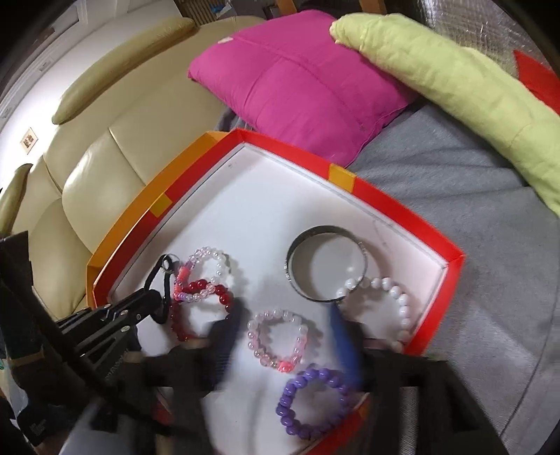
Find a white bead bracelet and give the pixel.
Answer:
(389, 298)

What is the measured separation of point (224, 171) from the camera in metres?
0.233

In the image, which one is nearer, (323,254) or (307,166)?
(323,254)

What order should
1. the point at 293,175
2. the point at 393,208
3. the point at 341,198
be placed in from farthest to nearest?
the point at 293,175 > the point at 341,198 > the point at 393,208

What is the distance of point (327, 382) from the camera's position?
12.5cm

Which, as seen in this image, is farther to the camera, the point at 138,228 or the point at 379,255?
the point at 138,228

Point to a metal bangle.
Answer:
(326, 263)

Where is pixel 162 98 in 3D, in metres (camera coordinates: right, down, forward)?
(-0.269, -0.331, 0.338)

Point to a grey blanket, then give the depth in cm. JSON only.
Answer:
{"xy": [455, 196], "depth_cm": 17.2}

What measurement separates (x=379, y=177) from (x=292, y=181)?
99 mm

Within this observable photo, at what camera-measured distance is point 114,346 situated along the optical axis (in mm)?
89

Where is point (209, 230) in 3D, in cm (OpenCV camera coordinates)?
(-7.2, -1.6, 20.2)

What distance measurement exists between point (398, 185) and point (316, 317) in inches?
6.53

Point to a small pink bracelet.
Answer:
[276, 343]

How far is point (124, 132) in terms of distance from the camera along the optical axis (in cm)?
32.0

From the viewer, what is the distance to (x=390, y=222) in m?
0.168

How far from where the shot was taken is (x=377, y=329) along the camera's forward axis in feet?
0.453

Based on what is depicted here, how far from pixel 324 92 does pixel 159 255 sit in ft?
0.942

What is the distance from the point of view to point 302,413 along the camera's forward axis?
121 mm

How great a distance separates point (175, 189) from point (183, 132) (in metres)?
0.249

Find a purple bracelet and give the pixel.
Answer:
(315, 403)

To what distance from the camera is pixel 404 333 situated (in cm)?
12.9
